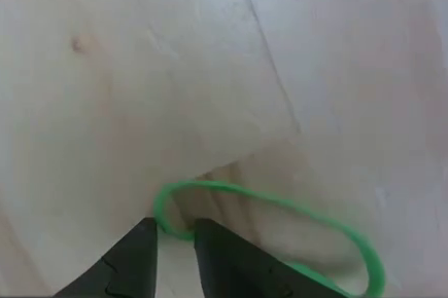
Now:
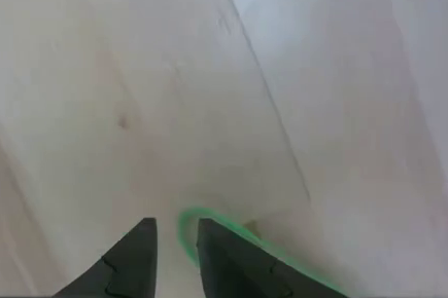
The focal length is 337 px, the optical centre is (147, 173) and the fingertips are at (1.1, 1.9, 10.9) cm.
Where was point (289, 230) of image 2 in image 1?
[274, 173]
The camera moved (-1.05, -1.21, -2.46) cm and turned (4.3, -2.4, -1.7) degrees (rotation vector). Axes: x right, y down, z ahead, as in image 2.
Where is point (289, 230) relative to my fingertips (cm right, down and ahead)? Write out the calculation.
Match in image 1: (274, 173)
Lens distortion: small
Without the rotation = (274, 173) rotated by (-4.3, 2.4, 1.7) degrees = (290, 203)
Disparity in y = 203 − 230 = -27 px
Pixels from centre = 203 − 173 = 30 px
Depth = (focal length × move down − pixels from centre × move ahead) / disparity = (337 × (-1.21) − 30 × (-2.46)) / (-27) = (-407.77 − (-73.8)) / (-27) = -333.97 / (-27) = 12.4 cm
Right of the camera = (x − centre x) × depth / focal length = (289 − 147) × 12.4 / 337 = 5.2 cm
Down from the camera = (y − centre y) × depth / focal length = (230 − 173) × 12.4 / 337 = 2.1 cm
Offset = (right, down, depth) − fingertips = (5.2, 2.1, 12.4) − (1.1, 1.9, 10.9) = (4.1, 0.2, 1.5) cm
Would closing now pinch that exact spot? maybe
